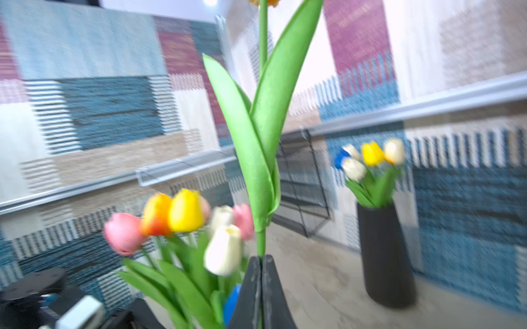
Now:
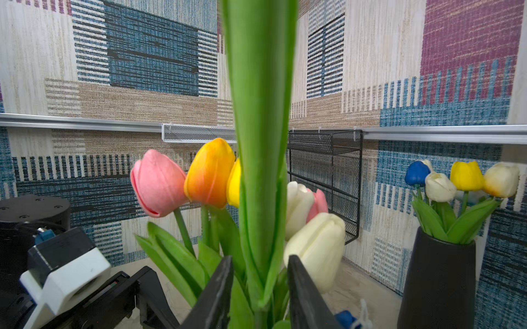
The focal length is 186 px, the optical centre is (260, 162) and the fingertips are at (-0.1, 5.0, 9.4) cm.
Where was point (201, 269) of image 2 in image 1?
[163, 278]
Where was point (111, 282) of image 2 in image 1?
[110, 317]
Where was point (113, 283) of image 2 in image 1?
[112, 318]
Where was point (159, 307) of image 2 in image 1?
[150, 324]
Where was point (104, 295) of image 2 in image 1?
[107, 327]
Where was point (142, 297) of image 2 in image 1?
[137, 320]
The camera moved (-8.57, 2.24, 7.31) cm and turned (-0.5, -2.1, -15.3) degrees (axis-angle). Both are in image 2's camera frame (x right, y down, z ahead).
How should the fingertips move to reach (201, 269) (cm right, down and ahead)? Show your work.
Same point in image 1: (163, 278)
Lens distortion: small
Corrected for the turn = (163, 278) rotated by (0.5, 2.1, 15.3) degrees = (146, 245)
Shift in x = 146 − 201 = -55 px
Pixels from centre = 146 − 260 = -114 px
Depth = (focal length × move right − pixels from centre × move ahead) ÷ shift = (186 × (-8.57) − (-114) × 7.31) ÷ (-55) = (-1594.02 − (-833.34)) ÷ (-55) = -760.68 ÷ (-55) = 13.8 cm
Right of the camera ≈ -4.4 cm
Down from the camera ≈ 7.5 cm
From the fingertips = (right, down, depth) − fingertips = (-4.4, 7.5, 13.8) − (-0.1, 5.0, 9.4) = (-4.3, 2.5, 4.4) cm
Between the fingers? no
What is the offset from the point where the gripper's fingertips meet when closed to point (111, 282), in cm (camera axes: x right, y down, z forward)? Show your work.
Same point in image 1: (110, 317)
Lens distortion: small, but non-square pixels can throw off triangulation
Depth by eye ≈ 20.2 cm
Right of the camera ≈ -16.2 cm
Down from the camera ≈ 12.3 cm
From the fingertips = (right, down, depth) − fingertips = (-16.2, 12.3, 20.2) − (-0.1, 5.0, 9.4) = (-16.1, 7.3, 10.8) cm
Between the fingers? no
